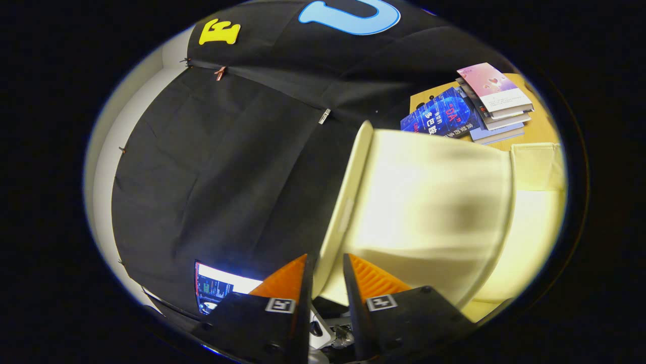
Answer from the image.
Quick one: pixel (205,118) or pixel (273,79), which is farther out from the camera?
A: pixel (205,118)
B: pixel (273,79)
B: pixel (273,79)

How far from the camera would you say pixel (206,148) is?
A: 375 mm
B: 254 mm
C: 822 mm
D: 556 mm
D: 556 mm

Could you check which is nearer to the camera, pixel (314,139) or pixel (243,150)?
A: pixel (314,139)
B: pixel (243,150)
B: pixel (243,150)

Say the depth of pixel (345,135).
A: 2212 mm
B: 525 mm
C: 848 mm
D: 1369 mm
C: 848 mm

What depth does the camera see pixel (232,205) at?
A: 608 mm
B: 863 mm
A: 608 mm

